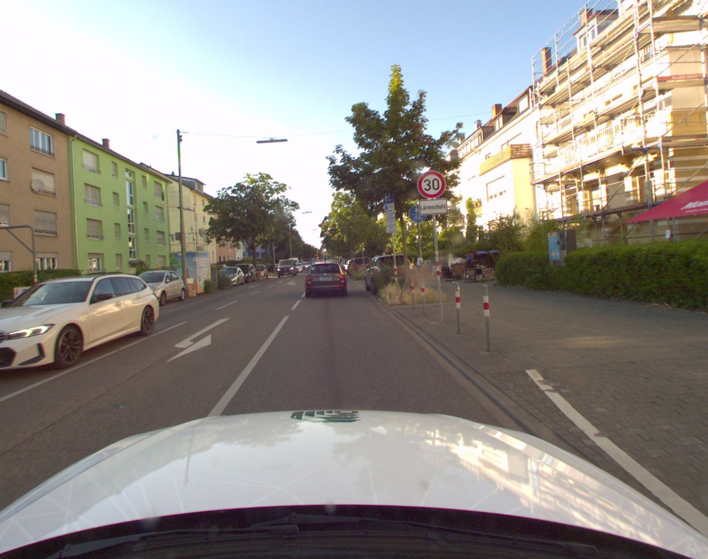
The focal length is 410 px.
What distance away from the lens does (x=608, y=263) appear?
10343 millimetres

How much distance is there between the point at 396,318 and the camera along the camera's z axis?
10.3 metres

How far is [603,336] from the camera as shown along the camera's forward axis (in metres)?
6.86

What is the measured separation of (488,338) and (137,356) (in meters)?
5.60

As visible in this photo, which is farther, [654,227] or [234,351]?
[654,227]

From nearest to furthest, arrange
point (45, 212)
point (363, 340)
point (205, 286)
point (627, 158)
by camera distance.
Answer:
point (363, 340) < point (627, 158) < point (205, 286) < point (45, 212)

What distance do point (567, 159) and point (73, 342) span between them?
21.5 m

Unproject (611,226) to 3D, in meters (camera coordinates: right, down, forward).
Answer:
(11.30, -2.35, 19.38)

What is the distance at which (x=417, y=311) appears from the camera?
11.1 meters

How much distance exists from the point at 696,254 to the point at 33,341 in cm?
1106

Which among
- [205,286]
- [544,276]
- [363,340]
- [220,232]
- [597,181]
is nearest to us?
[363,340]

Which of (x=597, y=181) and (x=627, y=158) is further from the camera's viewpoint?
(x=597, y=181)

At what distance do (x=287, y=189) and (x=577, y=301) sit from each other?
34.7m

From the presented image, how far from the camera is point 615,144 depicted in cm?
1721

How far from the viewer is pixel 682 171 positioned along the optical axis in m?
15.8

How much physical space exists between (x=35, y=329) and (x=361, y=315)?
6994 mm

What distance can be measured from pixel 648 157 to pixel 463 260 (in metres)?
8.62

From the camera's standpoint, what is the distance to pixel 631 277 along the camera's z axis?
9.69 m

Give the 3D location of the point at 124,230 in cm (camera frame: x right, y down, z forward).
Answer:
(-2134, -441, 3633)

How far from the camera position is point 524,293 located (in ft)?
44.1

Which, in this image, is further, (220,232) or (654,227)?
(220,232)

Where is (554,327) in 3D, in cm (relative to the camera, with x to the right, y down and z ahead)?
(352, 82, 782)

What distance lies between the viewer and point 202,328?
31.1 feet
